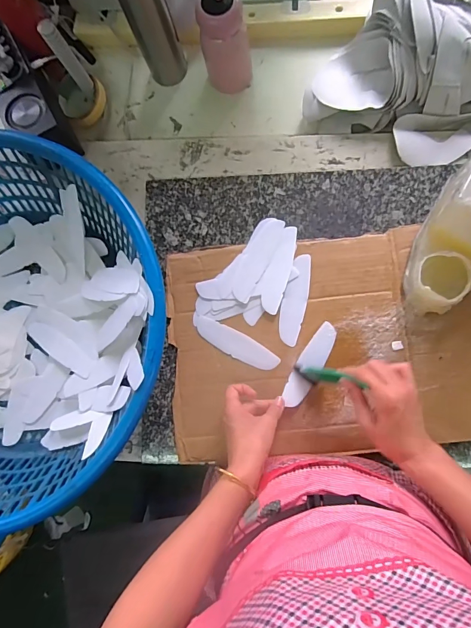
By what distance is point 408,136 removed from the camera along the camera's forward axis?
579 millimetres

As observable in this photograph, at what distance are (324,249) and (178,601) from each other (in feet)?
1.542

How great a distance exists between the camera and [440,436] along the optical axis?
524mm

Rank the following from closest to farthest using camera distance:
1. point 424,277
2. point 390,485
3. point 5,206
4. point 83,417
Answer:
point 390,485, point 424,277, point 83,417, point 5,206

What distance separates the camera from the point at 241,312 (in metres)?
0.573

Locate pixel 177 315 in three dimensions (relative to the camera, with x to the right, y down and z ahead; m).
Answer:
(-0.090, 0.003, 0.591)

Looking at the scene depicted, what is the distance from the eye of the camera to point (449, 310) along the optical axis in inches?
20.93

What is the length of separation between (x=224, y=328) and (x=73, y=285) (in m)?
0.255

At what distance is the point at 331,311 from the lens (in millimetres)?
556

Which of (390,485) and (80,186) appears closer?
(390,485)

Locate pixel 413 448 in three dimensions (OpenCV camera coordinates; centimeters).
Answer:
(20.9, 15.7, 42.7)

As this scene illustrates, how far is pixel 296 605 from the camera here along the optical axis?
225 millimetres

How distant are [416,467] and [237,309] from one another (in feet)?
1.032

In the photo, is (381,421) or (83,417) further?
(83,417)

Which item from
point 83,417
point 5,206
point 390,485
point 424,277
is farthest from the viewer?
point 5,206

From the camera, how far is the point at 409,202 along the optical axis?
1.871ft

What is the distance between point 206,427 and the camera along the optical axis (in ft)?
1.846

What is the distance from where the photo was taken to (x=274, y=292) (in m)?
0.565

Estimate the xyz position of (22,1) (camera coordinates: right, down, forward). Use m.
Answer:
(-0.310, -0.455, 0.573)

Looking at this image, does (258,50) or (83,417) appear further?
(258,50)

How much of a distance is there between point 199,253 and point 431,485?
0.441 metres

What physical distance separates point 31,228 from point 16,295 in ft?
0.375

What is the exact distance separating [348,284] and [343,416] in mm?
195
